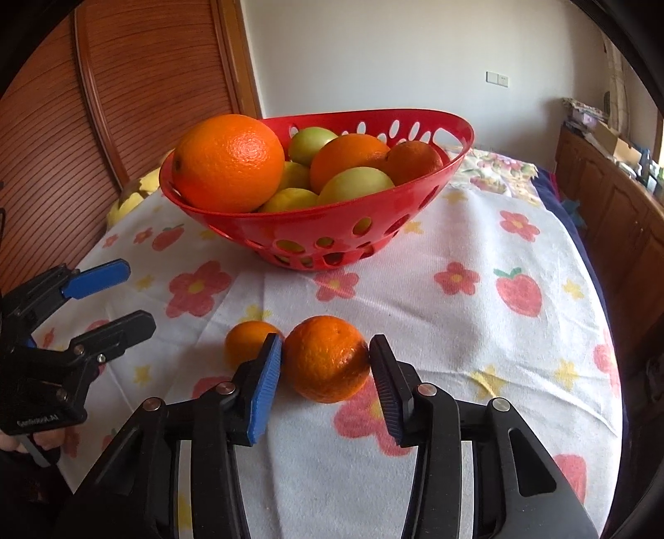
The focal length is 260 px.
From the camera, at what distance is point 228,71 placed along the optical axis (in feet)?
2.886

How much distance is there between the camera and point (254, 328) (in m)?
0.137

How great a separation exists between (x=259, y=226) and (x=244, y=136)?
71 mm

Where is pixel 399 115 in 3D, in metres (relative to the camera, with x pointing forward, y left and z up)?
(0.225, -0.079, 0.168)

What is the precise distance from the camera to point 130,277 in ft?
0.752

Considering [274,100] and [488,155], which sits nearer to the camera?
[488,155]

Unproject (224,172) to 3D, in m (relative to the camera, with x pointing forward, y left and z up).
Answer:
(0.137, 0.060, 0.061)

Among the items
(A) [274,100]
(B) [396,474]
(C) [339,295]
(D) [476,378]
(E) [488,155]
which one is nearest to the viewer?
(B) [396,474]

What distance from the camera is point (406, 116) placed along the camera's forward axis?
0.721 ft

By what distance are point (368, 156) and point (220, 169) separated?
11.2cm

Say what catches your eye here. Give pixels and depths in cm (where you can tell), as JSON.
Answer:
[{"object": "larger mandarin", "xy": [325, 359], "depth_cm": 10.9}, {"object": "red perforated basket", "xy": [373, 216], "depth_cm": 11.9}, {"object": "smaller mandarin", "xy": [247, 340], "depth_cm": 13.2}, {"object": "wooden slatted door", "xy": [103, 104]}]

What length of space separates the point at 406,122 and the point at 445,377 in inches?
9.27

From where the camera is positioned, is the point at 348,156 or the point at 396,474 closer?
the point at 396,474

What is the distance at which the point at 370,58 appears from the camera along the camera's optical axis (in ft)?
4.404

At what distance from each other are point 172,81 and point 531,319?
120.9 cm

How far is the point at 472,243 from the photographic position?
0.662 ft

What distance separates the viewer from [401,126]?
0.748 ft

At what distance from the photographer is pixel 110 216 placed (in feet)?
1.639
